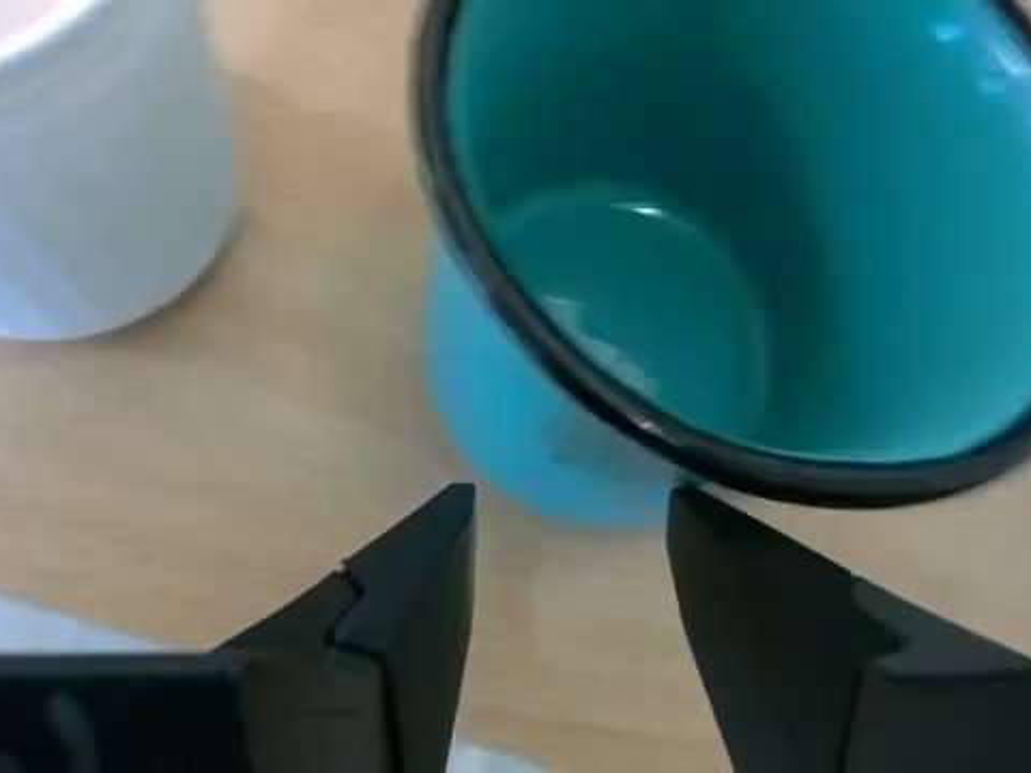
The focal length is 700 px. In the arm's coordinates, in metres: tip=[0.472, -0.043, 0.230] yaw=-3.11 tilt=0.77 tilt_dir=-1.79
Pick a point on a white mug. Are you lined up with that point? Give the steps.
White mug: pixel (26, 162)
Spot straight below the gripper: (577, 514)
Offset right in the picture ≈ -0.086 m
Offset up in the picture ≈ 0.046 m
Picture right, in the arm's axes = (cos(yaw), sin(yaw)) = (cos(-3.11), sin(-3.11)) = (-1.000, -0.032)
Picture up, in the arm's axes = (-sin(yaw), cos(yaw)) = (0.032, -1.000)
Move = offset right × picture right + offset up × picture up = -0.086 × (-1.000, -0.032) + 0.046 × (0.032, -1.000) = (0.087, -0.043) m
New position = tip + move = (0.472, -0.043) + (0.087, -0.043) = (0.559, -0.086) m
Length of the move = √(0.087² + (-0.043)²) = 0.097 m
Lined up (within 0.02 m)? 0.097 ≥ 0.02, so no
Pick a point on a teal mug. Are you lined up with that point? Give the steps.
Teal mug: pixel (776, 196)
Spot straight below the gripper: (577, 514)
Offset right in the picture ≈ 0.048 m
Offset up in the picture ≈ 0.072 m
Picture right, in the arm's axes = (cos(yaw), sin(yaw)) = (cos(-3.11), sin(-3.11)) = (-1.000, -0.032)
Picture up, in the arm's axes = (-sin(yaw), cos(yaw)) = (0.032, -1.000)
Move = offset right × picture right + offset up × picture up = 0.048 × (-1.000, -0.032) + 0.072 × (0.032, -1.000) = (-0.046, -0.074) m
New position = tip + move = (0.472, -0.043) + (-0.046, -0.074) = (0.426, -0.117) m
Length of the move = √((-0.046)² + (-0.074)²) = 0.087 m
Lined up (within 0.02 m)? 0.087 ≥ 0.02, so no
